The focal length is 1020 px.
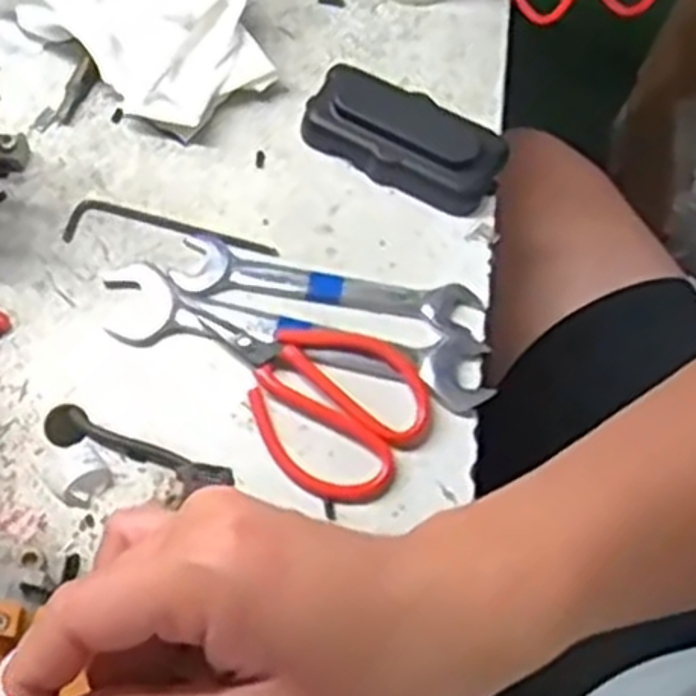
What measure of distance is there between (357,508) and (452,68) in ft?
0.85

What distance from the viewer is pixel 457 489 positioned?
1.657 feet

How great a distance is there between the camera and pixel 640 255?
68.8cm

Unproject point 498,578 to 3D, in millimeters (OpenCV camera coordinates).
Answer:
(40, 63, 293)

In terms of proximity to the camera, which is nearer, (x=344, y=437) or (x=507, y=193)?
(x=344, y=437)

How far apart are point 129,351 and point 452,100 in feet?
0.76

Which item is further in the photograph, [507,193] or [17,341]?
[507,193]

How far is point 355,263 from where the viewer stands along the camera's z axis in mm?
545

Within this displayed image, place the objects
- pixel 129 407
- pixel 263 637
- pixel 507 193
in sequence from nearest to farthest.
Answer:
pixel 263 637 → pixel 129 407 → pixel 507 193

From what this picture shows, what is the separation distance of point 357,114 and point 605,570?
1.020ft

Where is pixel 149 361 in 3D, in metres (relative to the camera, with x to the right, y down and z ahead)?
(-0.101, 0.007, 0.512)

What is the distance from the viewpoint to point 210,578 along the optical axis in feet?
0.82

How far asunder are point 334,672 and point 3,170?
1.240 feet

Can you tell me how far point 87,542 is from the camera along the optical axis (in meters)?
0.48

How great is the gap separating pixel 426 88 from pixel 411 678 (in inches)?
15.33

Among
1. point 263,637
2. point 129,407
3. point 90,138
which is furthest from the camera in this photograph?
point 90,138

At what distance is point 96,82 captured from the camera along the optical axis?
55.6 cm

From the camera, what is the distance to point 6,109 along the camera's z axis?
21.67 inches

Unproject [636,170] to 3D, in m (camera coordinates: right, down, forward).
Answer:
(0.299, -0.189, 1.130)

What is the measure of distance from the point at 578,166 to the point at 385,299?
0.25m

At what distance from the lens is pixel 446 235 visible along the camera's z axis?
554 millimetres

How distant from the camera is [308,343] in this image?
51.7 centimetres
